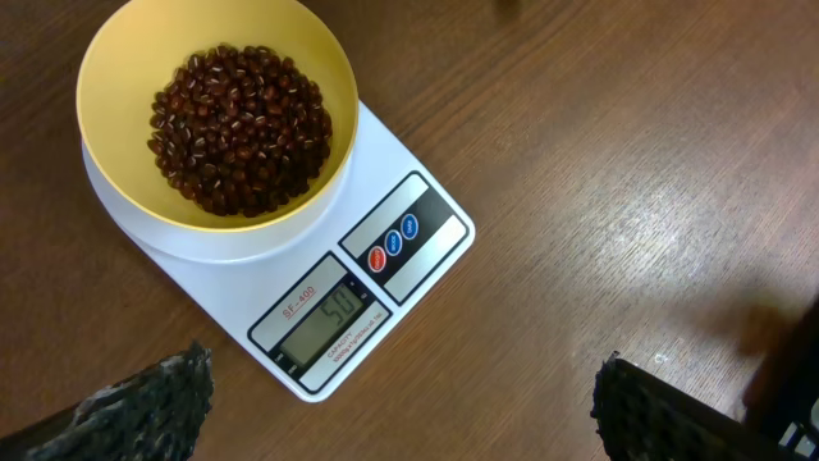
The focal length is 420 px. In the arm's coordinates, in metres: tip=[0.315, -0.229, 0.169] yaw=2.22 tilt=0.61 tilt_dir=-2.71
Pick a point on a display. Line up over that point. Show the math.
Display: at (325, 322)
Spot straight below the gripper: (367, 322)
Error right in the picture ≈ -0.025 m
Error up in the picture ≈ 0.000 m
Picture right, in the arm's axes = (cos(yaw), sin(yaw)) = (cos(2.22), sin(2.22)) = (-0.605, 0.797)
Picture up, in the arm's axes = (-sin(yaw), cos(yaw)) = (-0.797, -0.605)
Move = error right × picture right + error up × picture up = -0.025 × (-0.605, 0.797) + 0.000 × (-0.797, -0.605) = (0.015, -0.020) m
New position = tip + move = (0.315, -0.229) + (0.015, -0.020) = (0.330, -0.249) m
Distance to move = √(0.015² + (-0.020)²) = 0.025 m
Lined up already (within 0.02 m)? 0.025 ≥ 0.02, so no
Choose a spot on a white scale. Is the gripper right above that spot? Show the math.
White scale: at (309, 283)
Spot straight below the gripper: (367, 322)
Error right in the picture ≈ -0.036 m
Error up in the picture ≈ 0.022 m
Picture right, in the arm's axes = (cos(yaw), sin(yaw)) = (cos(2.22), sin(2.22)) = (-0.605, 0.797)
Picture up, in the arm's axes = (-sin(yaw), cos(yaw)) = (-0.797, -0.605)
Move = error right × picture right + error up × picture up = -0.036 × (-0.605, 0.797) + 0.022 × (-0.797, -0.605) = (0.004, -0.042) m
New position = tip + move = (0.315, -0.229) + (0.004, -0.042) = (0.319, -0.271) m
Distance to move = √(0.004² + (-0.042)²) = 0.042 m
Lined up (within 0.02 m)? 0.042 ≥ 0.02, so no
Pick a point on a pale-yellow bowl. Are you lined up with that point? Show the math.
Pale-yellow bowl: at (151, 33)
Spot straight below the gripper: (367, 322)
Error right in the picture ≈ -0.110 m
Error up in the picture ≈ 0.139 m
Picture right, in the arm's axes = (cos(yaw), sin(yaw)) = (cos(2.22), sin(2.22)) = (-0.605, 0.797)
Picture up, in the arm's axes = (-sin(yaw), cos(yaw)) = (-0.797, -0.605)
Move = error right × picture right + error up × picture up = -0.110 × (-0.605, 0.797) + 0.139 × (-0.797, -0.605) = (-0.044, -0.172) m
New position = tip + move = (0.315, -0.229) + (-0.044, -0.172) = (0.271, -0.401) m
Distance to move = √((-0.044)² + (-0.172)²) = 0.178 m
Lined up (within 0.02 m)? 0.178 ≥ 0.02, so no
